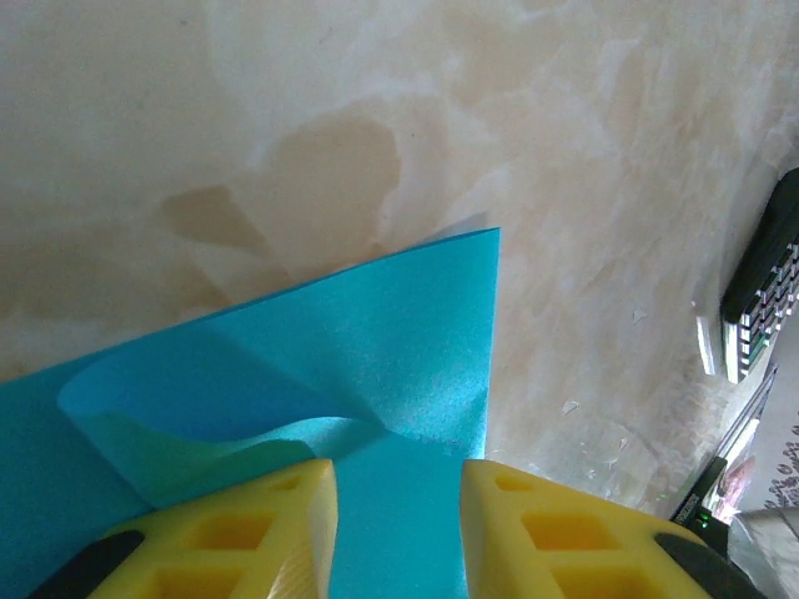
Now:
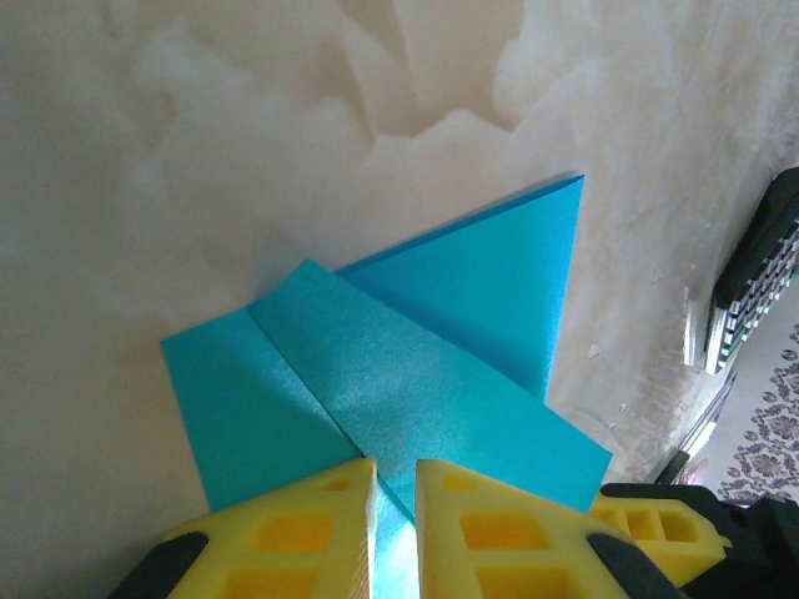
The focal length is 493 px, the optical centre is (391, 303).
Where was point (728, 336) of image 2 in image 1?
[745, 346]
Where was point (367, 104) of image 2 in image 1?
[229, 302]
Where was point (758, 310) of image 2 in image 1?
[777, 314]
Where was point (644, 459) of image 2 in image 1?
[665, 483]
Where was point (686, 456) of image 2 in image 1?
[723, 462]
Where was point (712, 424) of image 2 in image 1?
[754, 422]
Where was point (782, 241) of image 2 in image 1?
[791, 247]
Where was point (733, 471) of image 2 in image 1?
[784, 468]
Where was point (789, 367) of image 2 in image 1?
out of view
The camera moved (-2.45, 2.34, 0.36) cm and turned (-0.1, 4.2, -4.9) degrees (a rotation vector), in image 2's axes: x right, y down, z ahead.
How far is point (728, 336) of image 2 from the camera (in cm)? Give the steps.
Same point in image 1: (745, 346)
Lens distortion: small
Without the rotation = (745, 346) rotated by (0.1, -4.2, 4.9) degrees = (688, 370)
Disparity in x = 688 - 728 = -40 px
Pixels from centre = 688 - 391 = 297 px
Depth = (focal length · move right - pixels from centre · move ahead) / disparity = (493 · (-2.45) - 297 · 0.36) / (-40) = (-1207.85 - 106.92) / (-40) = -1314.77 / (-40) = 32.9 cm
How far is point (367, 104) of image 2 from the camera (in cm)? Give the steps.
Same point in image 1: (229, 302)
Lens distortion: small
Without the rotation = (229, 302) rotated by (0.1, -4.2, 4.9) degrees = (189, 285)
Disparity in y = 285 - 104 = 181 px
Pixels from centre = 285 - 303 = -18 px
Depth = (focal length · move down - pixels from centre · move ahead) / disparity = (493 · 2.34 - (-18) · 0.36) / 181 = (1153.62 - (-6.48)) / 181 = 1160.1 / 181 = 6.4 cm
